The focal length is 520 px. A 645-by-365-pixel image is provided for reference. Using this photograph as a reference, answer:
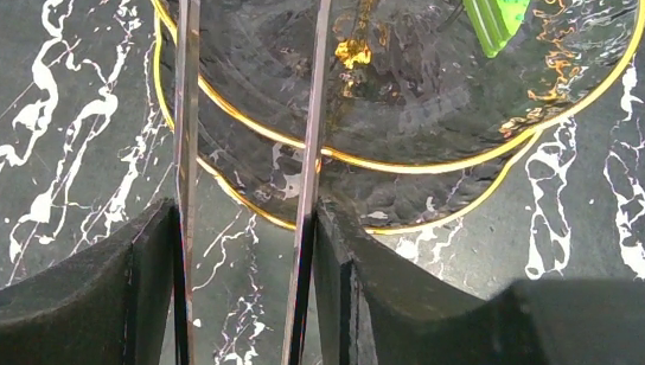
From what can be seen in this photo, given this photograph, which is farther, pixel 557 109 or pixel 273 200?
pixel 273 200

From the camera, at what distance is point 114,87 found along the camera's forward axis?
320 mm

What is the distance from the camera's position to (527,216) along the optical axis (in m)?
0.329

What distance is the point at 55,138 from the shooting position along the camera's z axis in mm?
314

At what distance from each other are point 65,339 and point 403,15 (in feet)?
0.610

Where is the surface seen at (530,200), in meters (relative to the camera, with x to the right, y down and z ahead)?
(0.126, 0.011, 0.330)

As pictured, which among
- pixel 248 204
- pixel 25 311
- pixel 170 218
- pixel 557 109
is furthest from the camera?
pixel 248 204

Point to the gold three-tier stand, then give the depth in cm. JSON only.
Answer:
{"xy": [430, 96], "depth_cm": 20.4}

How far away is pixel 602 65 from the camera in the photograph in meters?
0.190

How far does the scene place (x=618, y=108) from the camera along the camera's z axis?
1.118 ft

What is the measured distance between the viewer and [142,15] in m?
0.327

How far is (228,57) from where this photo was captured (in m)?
0.193

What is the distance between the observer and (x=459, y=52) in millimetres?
211

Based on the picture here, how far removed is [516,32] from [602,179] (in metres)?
0.171

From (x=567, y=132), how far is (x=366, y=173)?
130 mm

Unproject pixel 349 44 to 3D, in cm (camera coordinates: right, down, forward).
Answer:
(1.0, -5.5, 20.5)

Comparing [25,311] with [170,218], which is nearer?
[25,311]

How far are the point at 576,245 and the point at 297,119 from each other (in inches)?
8.76
